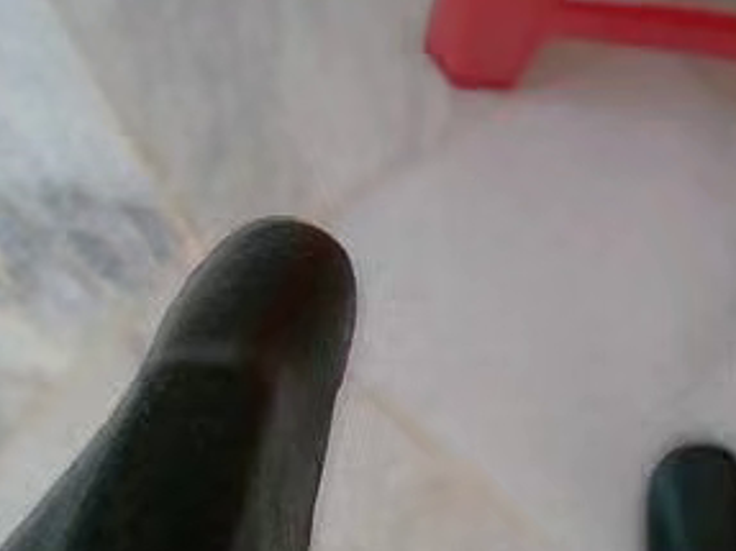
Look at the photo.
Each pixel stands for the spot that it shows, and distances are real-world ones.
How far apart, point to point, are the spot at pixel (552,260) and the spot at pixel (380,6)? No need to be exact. Looks like 0.20 m.
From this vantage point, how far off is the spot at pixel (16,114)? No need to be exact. Roughly 0.69 m.
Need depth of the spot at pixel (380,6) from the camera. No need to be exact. About 0.67 m.
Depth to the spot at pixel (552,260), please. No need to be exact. That's 0.65 m.
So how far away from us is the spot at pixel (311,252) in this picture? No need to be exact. Roughly 0.10 m from the viewpoint.
